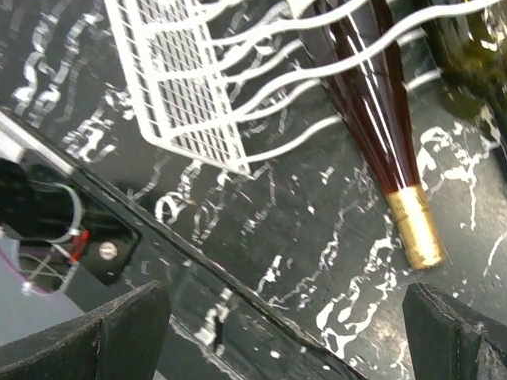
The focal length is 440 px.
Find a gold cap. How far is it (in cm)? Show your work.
Location: (407, 201)
Endpoints: (403, 189), (430, 266)
Span in pixels = sqrt((430 - 403)^2 + (266 - 189)^2) = 82 px
Physical span: about 6.1 cm
Distance = focal length * physical span / span in pixels = 440 * 6.1 / 82 = 32.7 cm
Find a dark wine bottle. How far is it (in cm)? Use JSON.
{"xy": [484, 42], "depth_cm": 29.5}
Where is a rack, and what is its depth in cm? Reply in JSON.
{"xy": [166, 42], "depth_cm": 34.6}
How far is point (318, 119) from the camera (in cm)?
40.0
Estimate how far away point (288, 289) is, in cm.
40.5
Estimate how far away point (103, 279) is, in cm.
46.8
